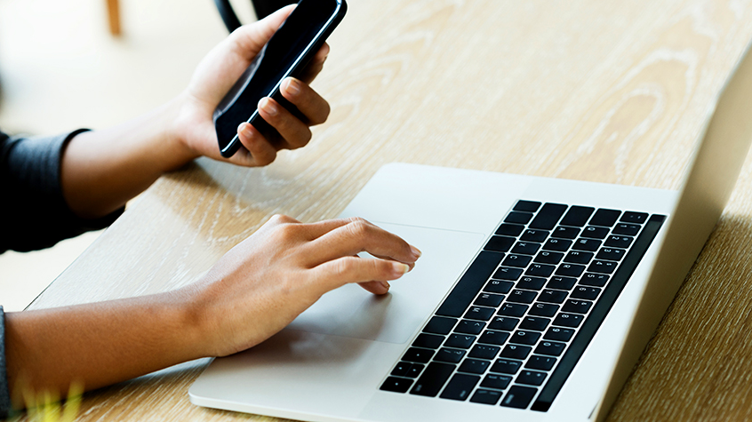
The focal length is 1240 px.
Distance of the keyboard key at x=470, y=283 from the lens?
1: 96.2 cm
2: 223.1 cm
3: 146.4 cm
1
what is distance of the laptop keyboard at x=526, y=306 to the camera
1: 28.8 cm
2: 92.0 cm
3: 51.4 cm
2
